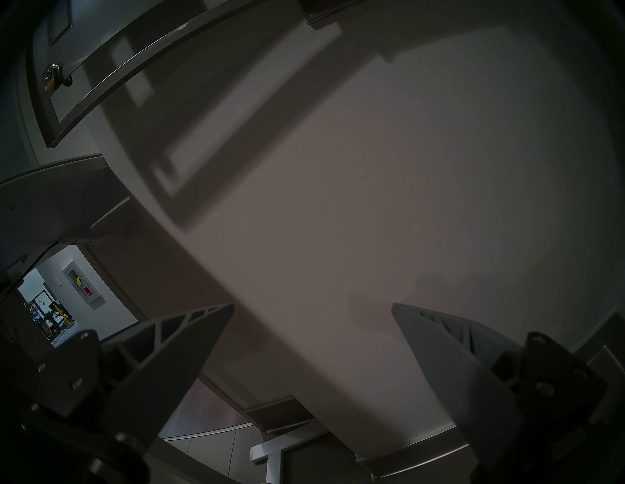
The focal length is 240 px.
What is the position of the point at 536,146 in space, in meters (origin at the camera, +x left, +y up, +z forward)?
(-0.300, 0.130, 0.259)

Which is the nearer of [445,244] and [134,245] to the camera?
[445,244]

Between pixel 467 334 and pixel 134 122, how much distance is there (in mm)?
347

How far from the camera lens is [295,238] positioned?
0.300 metres

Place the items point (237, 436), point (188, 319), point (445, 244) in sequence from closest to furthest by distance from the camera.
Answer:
point (188, 319)
point (445, 244)
point (237, 436)

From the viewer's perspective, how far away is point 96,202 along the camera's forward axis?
360mm

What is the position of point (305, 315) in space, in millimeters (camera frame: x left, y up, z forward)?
(10, -107, 348)

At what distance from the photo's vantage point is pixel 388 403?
0.445 metres

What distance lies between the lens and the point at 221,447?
922 millimetres

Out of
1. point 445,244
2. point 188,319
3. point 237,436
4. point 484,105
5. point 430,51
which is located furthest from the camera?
point 237,436

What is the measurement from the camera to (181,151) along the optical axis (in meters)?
0.254

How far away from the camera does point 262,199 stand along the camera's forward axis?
0.279m

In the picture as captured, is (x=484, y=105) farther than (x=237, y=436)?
No

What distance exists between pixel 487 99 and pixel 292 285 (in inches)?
13.37

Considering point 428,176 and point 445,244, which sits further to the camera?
point 445,244

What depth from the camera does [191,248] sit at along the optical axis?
11.82 inches

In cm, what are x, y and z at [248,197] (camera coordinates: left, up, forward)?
(7.5, 5.3, 27.7)

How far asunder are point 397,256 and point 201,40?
344 mm

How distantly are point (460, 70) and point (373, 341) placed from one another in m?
0.389

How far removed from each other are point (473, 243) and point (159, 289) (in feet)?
2.436

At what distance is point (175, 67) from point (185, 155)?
0.318 ft

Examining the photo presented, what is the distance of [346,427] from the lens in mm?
476

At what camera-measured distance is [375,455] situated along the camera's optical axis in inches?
21.64
